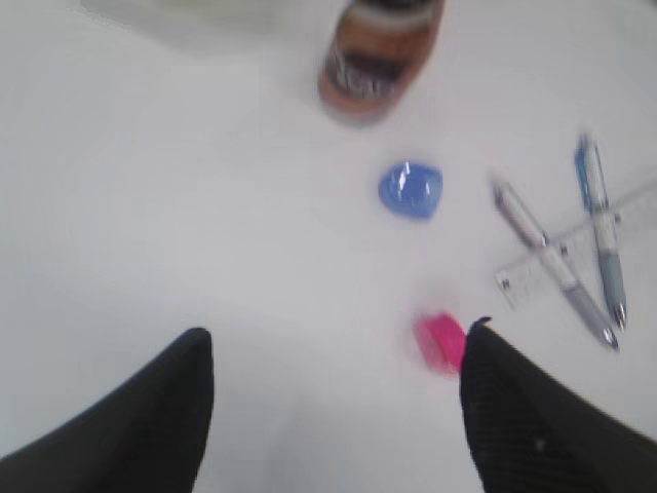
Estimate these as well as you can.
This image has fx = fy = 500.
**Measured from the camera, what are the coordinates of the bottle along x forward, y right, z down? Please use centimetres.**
(26.5, 2.5, -9.0)

